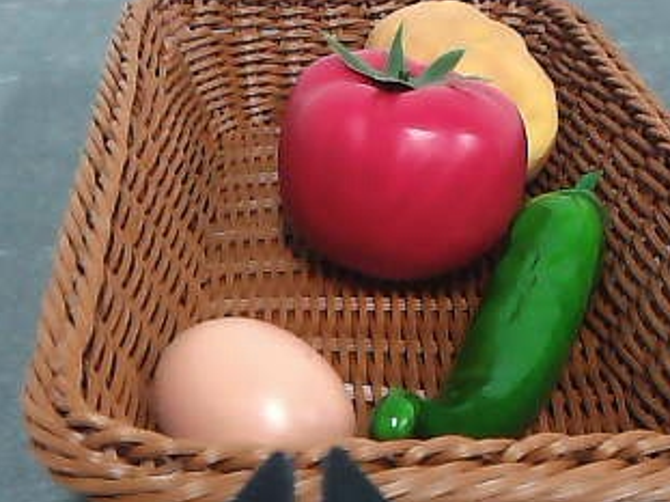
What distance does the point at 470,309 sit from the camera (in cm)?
33.9

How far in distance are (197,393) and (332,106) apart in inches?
4.45

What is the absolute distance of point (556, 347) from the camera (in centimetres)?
28.5

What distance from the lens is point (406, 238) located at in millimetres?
318

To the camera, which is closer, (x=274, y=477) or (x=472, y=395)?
(x=274, y=477)

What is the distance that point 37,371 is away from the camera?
0.222 metres

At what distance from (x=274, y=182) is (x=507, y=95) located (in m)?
0.104

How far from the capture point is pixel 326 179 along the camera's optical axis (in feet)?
1.047

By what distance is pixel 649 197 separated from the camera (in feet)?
1.032

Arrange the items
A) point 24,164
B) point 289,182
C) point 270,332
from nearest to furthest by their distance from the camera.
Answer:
point 270,332 → point 289,182 → point 24,164

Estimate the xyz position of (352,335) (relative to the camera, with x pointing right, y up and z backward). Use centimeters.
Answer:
(0.6, -2.8, -32.8)

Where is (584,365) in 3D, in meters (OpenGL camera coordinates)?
(0.078, -0.036, -0.310)

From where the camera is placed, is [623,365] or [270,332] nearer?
[270,332]

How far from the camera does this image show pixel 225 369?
0.250m

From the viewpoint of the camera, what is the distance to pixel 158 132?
33.9 centimetres

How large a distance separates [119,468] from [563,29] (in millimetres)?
279

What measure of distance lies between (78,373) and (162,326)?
70 millimetres

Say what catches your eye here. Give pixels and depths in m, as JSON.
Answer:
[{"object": "glossy red tomato", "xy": [401, 169], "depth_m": 0.306}, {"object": "pale egg", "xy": [253, 384], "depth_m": 0.247}, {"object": "green cucumber", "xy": [520, 311], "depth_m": 0.290}, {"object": "orange-yellow fruit", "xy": [487, 59], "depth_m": 0.361}, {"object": "brown wicker basket", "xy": [102, 246], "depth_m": 0.261}]
